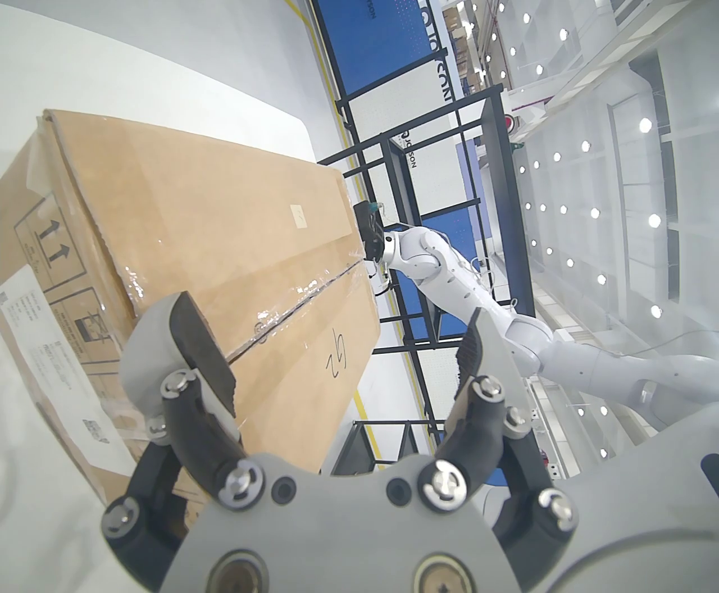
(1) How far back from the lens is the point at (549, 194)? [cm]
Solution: Around 478.6 cm.
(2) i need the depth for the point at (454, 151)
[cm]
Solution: Its depth is about 257.8 cm.
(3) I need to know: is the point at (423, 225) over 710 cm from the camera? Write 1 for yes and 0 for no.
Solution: 0
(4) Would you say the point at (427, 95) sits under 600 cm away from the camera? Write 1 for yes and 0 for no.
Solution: 1
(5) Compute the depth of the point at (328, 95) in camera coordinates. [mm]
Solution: I'd say 2591 mm.
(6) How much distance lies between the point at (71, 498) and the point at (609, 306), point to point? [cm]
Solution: Straight line: 630.1 cm.
